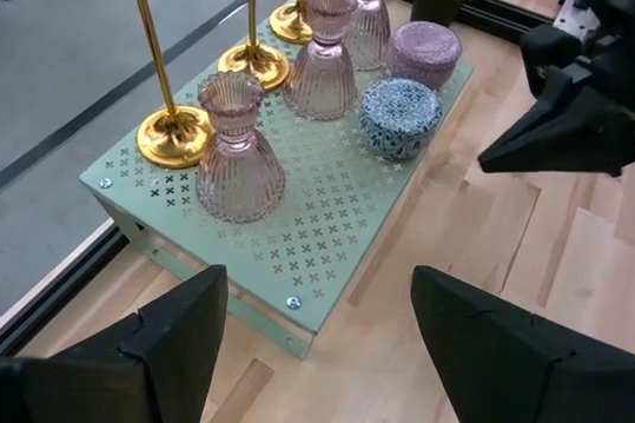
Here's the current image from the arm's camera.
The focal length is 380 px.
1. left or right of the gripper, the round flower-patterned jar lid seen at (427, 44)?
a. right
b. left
a.
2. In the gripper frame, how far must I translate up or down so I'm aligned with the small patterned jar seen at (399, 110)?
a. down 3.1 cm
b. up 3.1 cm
b.
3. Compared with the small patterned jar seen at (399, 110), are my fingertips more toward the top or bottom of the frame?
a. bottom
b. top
a.
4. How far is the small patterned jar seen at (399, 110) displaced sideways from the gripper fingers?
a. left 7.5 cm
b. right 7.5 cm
b.
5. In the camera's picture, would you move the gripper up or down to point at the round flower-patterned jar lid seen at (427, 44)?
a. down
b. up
b.
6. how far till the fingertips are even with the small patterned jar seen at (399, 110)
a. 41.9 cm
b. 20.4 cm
b.
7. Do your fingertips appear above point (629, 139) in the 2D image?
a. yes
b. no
b.
